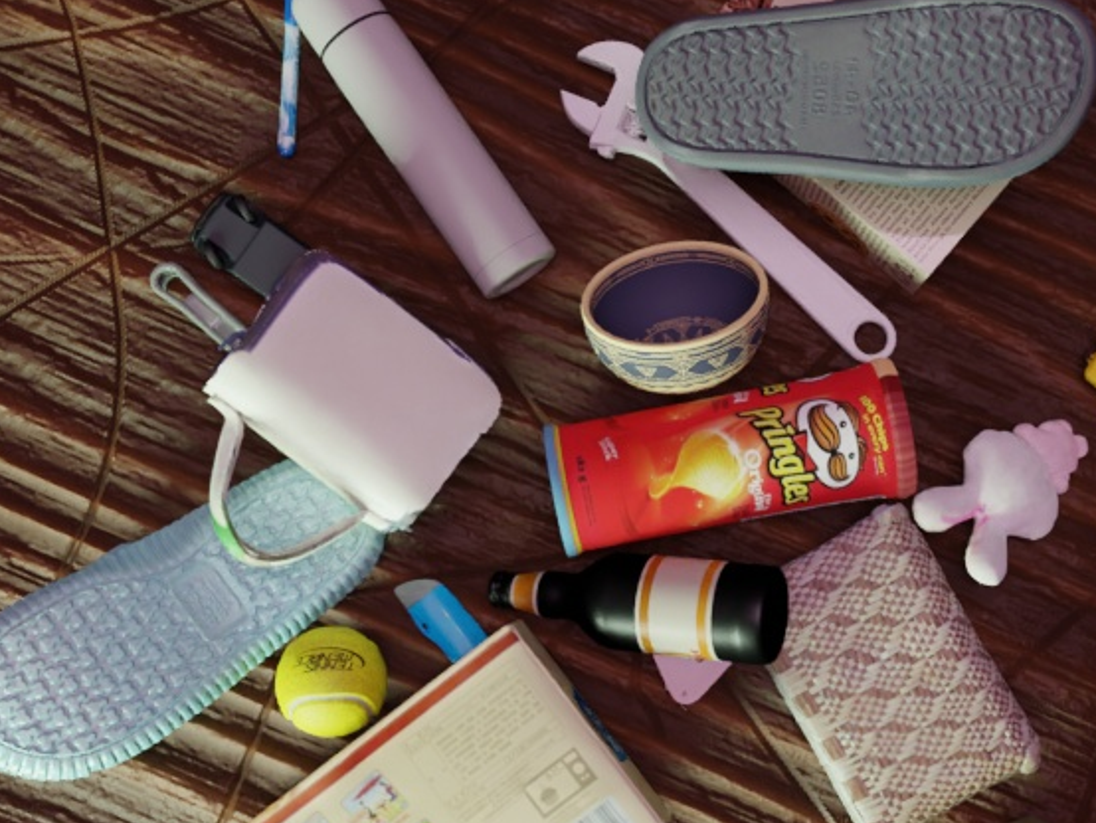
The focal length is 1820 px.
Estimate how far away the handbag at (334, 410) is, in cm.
106.9
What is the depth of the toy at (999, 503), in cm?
112.5
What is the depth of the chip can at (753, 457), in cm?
109.8
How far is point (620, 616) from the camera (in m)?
1.059
